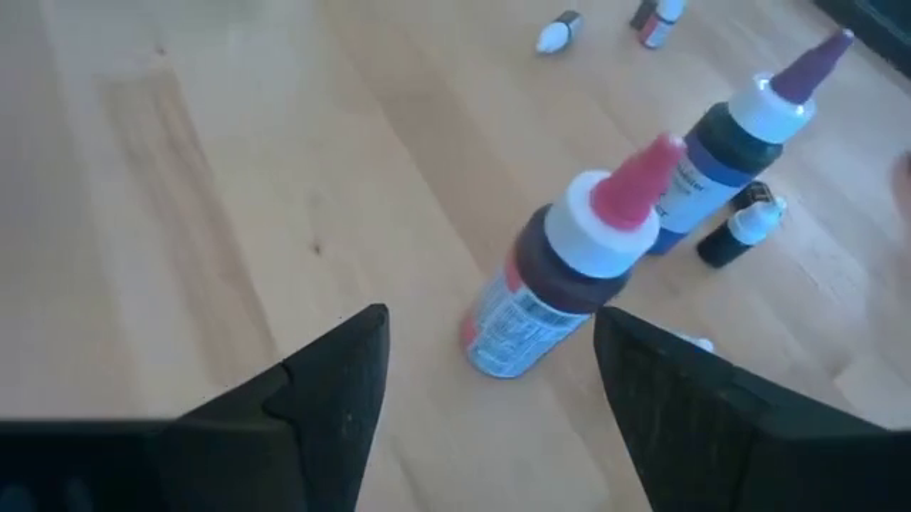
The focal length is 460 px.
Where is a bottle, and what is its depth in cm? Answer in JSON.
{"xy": [584, 241], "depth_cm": 11.9}
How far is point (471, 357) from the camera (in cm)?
18.8
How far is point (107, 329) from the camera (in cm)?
16.5
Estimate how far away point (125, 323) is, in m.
0.17
